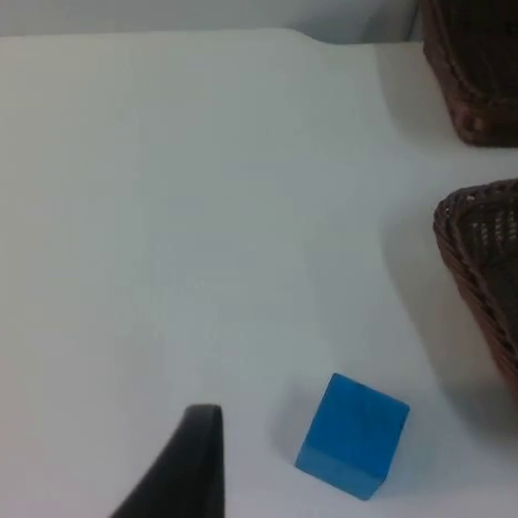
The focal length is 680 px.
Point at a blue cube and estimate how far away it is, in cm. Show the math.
Pixel: (351, 435)
Endpoints: (333, 484), (375, 390)
Size in the image = √((375 - 333)² + (484 - 390)²) = 103 px
Real size ≈ 6.4 cm
Distance from the camera = focal length · real size / size in the image = 680 · 6.4 / 103 = 42.3 cm
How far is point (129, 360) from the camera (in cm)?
45.8
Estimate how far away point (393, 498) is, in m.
0.421
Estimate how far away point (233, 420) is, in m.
0.441
